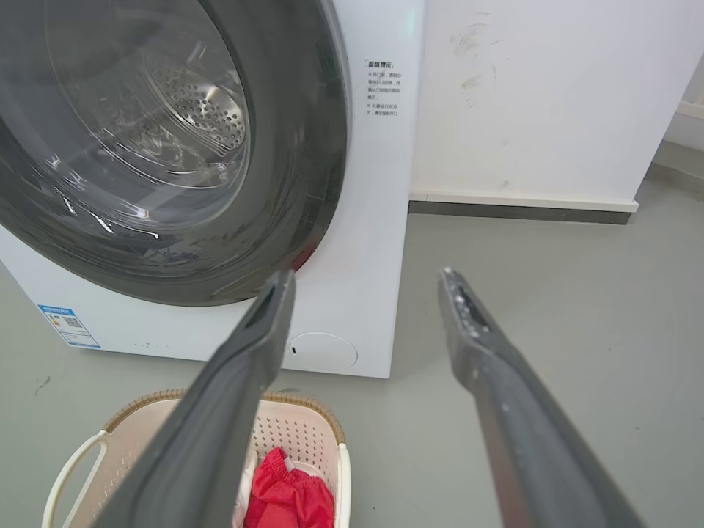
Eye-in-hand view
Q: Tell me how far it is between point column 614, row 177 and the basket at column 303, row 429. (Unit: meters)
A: 0.994 meters
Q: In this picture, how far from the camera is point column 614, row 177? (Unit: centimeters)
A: 93.9 centimeters
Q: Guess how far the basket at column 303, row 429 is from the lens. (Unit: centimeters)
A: 51.1 centimeters
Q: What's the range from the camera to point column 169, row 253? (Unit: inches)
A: 18.7 inches
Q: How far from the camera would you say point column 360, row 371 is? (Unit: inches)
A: 25.8 inches
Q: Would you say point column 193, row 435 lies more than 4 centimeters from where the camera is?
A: Yes
